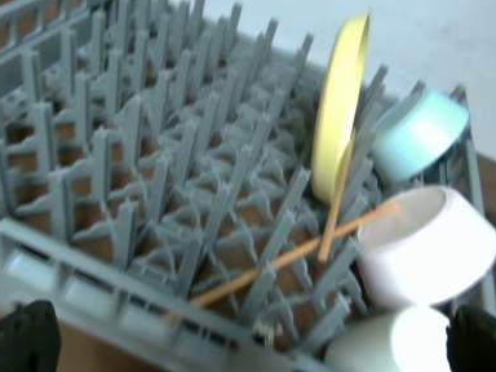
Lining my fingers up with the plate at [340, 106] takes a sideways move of 2.6 inches to the right.
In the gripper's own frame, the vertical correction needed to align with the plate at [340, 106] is 0.9 inches down.
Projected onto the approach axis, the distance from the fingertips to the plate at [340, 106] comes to 9.6 inches.
